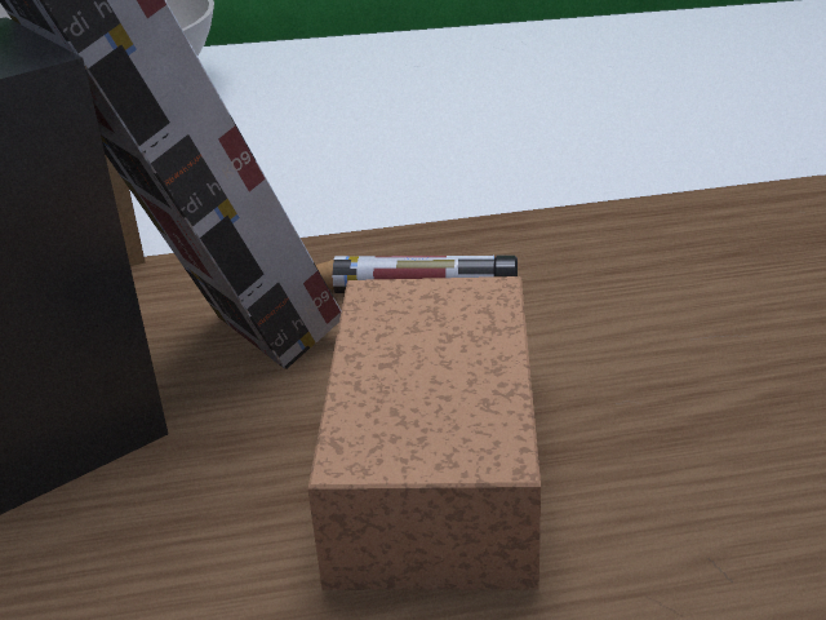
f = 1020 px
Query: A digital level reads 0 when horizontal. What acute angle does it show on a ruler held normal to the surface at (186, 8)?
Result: 23 degrees
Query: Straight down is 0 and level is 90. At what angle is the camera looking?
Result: 58 degrees
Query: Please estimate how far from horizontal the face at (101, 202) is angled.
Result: 90 degrees
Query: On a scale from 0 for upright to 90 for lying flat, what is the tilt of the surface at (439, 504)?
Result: 0 degrees
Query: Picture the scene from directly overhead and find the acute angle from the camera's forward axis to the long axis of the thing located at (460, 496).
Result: 4 degrees
